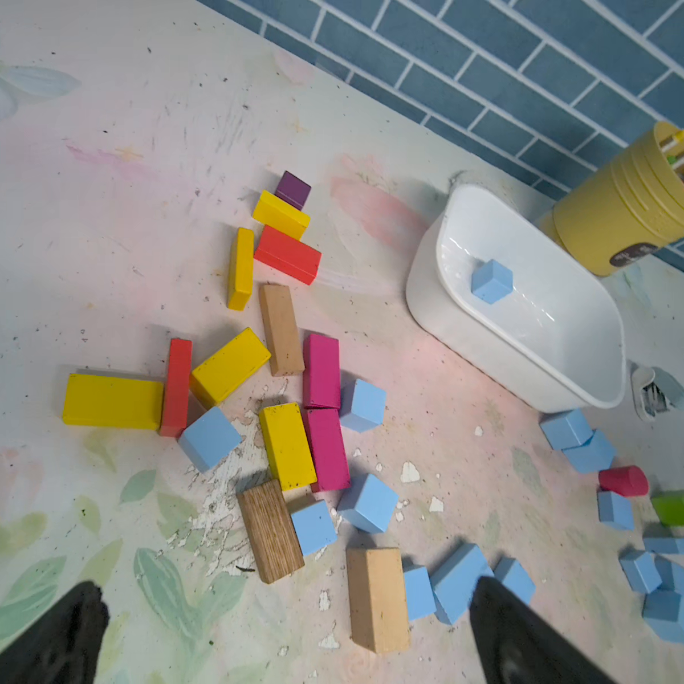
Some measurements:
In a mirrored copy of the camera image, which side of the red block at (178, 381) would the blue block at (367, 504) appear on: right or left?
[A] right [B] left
B
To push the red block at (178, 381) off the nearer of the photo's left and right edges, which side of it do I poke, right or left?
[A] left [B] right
B
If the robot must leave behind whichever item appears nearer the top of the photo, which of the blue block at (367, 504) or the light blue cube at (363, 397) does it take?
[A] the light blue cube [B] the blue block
B
